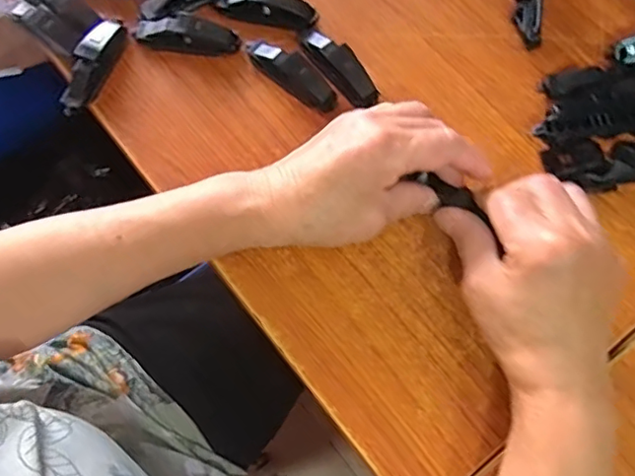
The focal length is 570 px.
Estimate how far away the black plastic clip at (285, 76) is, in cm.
40.6
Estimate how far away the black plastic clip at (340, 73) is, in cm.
41.1
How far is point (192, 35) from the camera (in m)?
0.409
